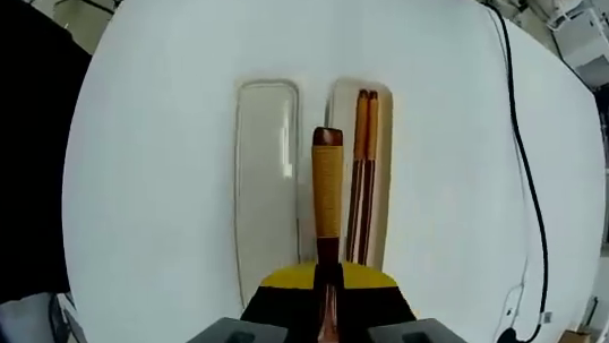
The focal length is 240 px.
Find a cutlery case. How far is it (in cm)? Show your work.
Location: (265, 176)
Edges: (234, 194), (296, 194)
Apparent span = 296 - 234 = 62 px
Real span ~ 5.0 cm
Distance from the camera = focal length * real span / apparent span = 240 * 5.0 / 62 = 19.4 cm
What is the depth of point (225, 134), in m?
0.19
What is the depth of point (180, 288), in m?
0.16
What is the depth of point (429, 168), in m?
0.21
